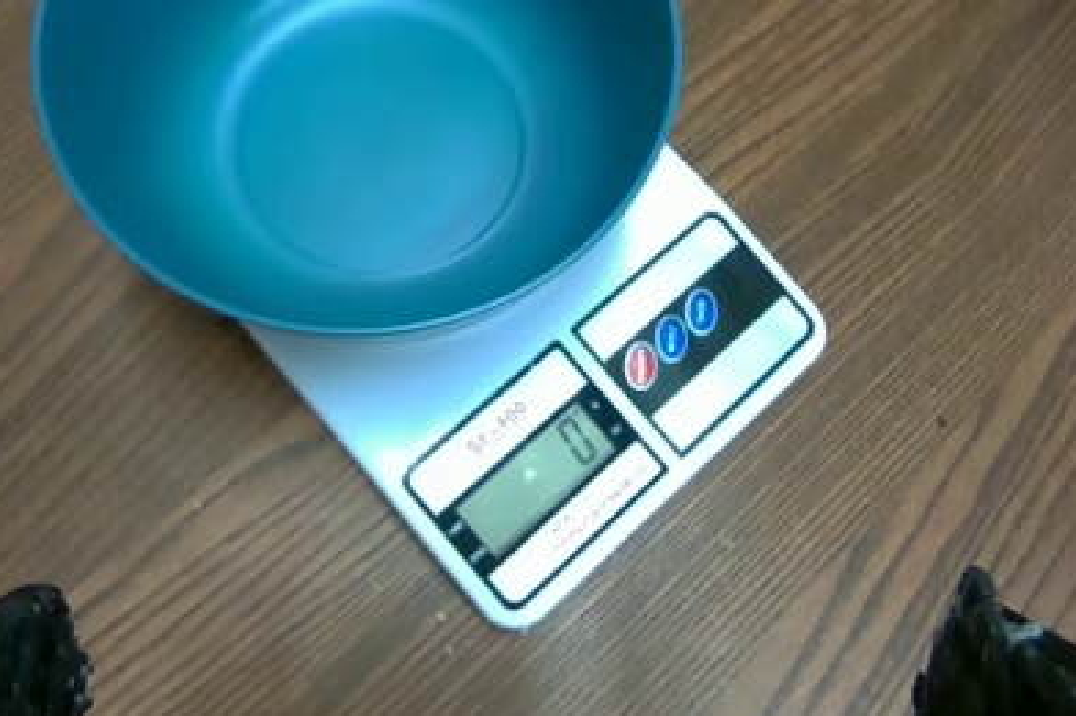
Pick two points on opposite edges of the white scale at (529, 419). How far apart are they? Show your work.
Physical size ≈ 15.1 cm
Opposite edges: (380, 486), (722, 201)
Size in pixels = √((722 - 380)² + (486 - 201)²) = 445 px
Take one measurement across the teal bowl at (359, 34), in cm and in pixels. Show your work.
Physical size ≈ 16.3 cm
Opposite edges: (37, 79), (678, 79)
Size in pixels = 678 - 37 = 641 px
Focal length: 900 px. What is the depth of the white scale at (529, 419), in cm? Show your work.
Depth = focal length × physical size / size in pixels = 900 × 15.1 / 445 = 30.5 cm
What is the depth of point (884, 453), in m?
0.311
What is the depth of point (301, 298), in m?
0.263
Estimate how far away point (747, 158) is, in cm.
34.2
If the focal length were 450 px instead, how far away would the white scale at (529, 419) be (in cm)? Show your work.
Depth = focal length × physical size / size in pixels = 450 × 15.1 / 445 = 15.3 cm
